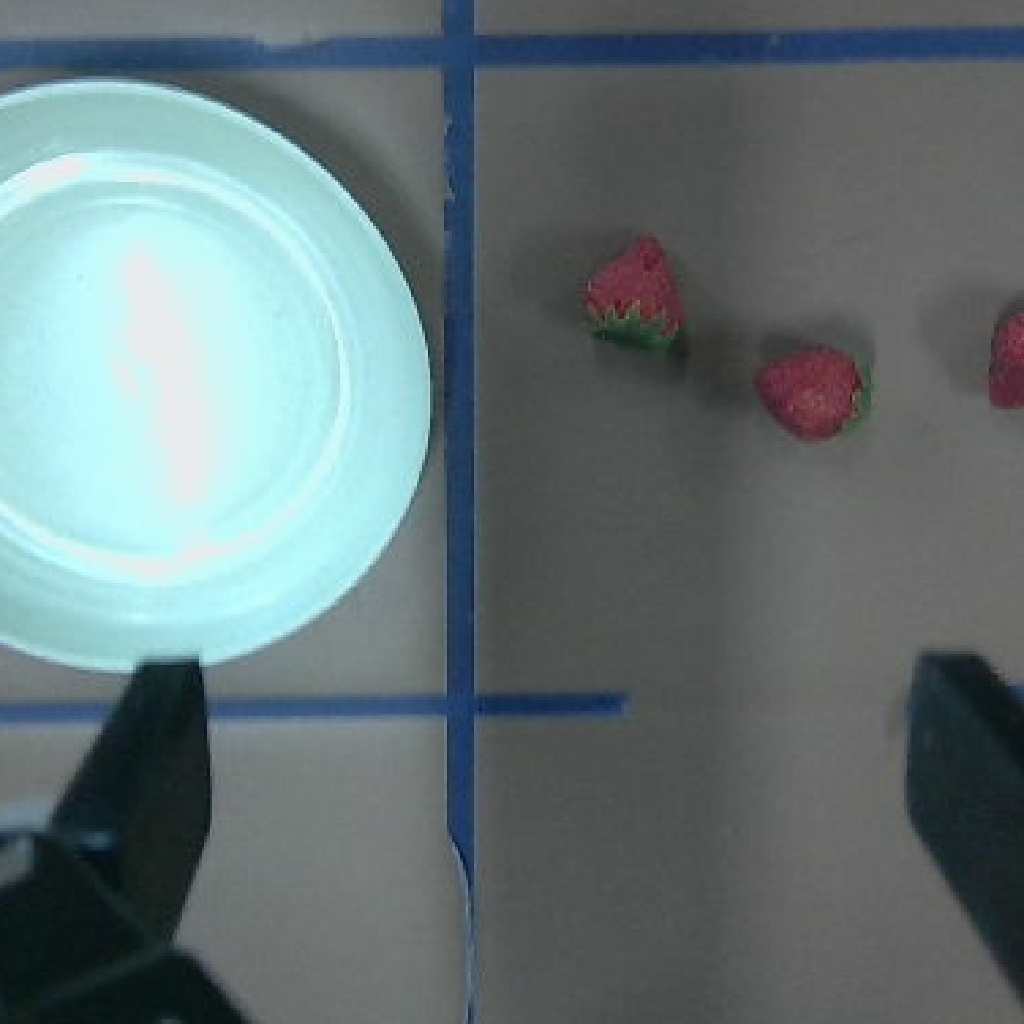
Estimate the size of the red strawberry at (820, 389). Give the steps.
Actual span ≈ 3.1 cm
Edges: (772, 414), (859, 370)
Span in the image = √((859 - 772)² + (414 - 370)²) = 97 px
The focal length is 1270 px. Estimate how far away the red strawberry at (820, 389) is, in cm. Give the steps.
Depth = focal length × actual span / span in the image = 1270 × 3.1 / 97 = 40.6 cm
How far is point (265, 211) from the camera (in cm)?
40.4
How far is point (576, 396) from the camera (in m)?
0.435
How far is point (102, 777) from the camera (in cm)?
11.7
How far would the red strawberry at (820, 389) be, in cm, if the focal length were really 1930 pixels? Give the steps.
Depth = focal length × actual span / span in the image = 1930 × 3.1 / 97 = 61.7 cm
